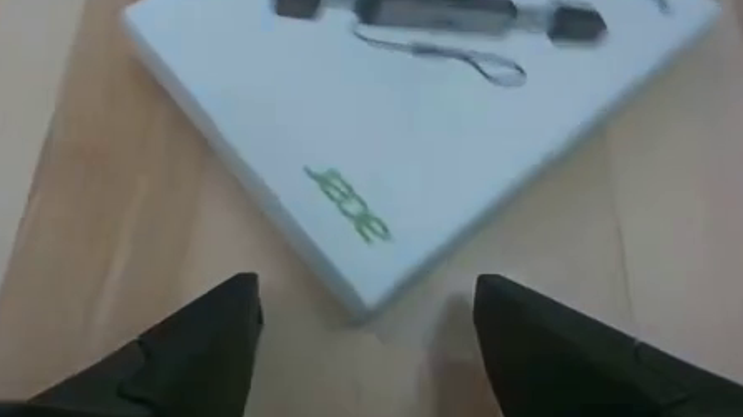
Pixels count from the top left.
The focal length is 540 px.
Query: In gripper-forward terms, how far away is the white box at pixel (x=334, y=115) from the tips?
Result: approximately 2.0 cm
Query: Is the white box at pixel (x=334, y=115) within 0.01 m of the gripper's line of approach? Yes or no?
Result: no
